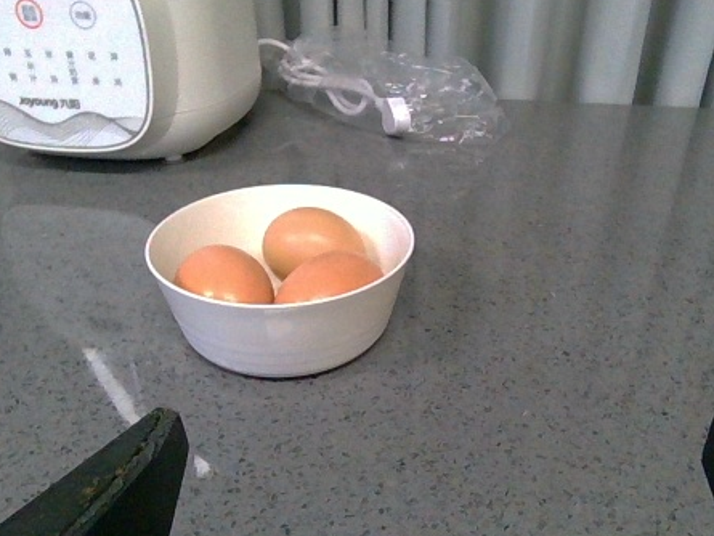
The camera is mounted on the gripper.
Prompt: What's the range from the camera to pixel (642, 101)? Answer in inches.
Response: 27.3 in.

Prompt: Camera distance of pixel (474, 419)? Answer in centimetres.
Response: 25.2 cm.

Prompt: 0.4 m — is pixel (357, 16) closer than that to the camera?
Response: No.

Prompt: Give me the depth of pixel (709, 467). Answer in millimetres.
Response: 98 mm.

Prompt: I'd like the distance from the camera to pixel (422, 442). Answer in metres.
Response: 0.241 m.

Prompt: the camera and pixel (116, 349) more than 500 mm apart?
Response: No.

